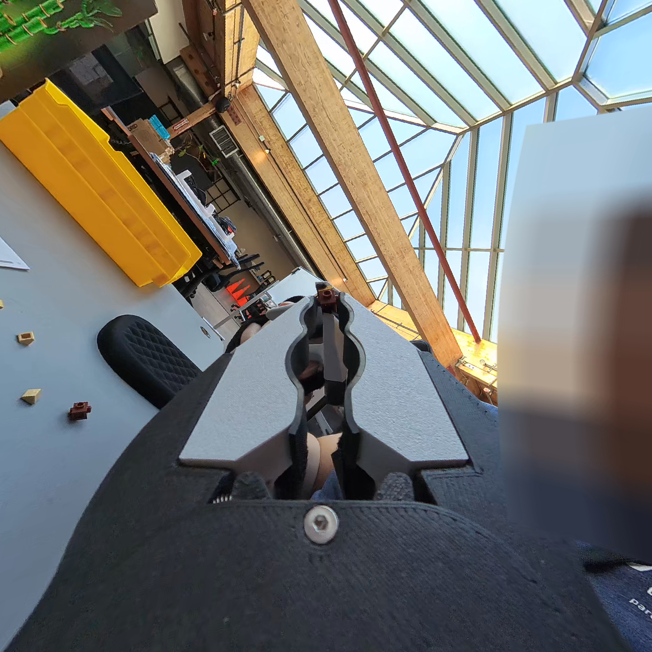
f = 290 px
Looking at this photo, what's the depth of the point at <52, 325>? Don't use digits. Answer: Ten inches.
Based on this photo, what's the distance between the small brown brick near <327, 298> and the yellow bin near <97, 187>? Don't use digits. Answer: Nineteen inches.
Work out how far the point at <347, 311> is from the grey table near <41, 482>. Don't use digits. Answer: Eight inches.
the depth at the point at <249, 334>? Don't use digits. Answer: Eleven inches.
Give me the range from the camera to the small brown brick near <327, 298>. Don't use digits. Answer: Six inches.
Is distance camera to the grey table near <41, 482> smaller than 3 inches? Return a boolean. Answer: False
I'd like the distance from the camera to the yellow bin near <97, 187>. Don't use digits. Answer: Seventeen inches.
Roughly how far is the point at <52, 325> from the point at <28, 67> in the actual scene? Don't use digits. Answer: Eleven inches.
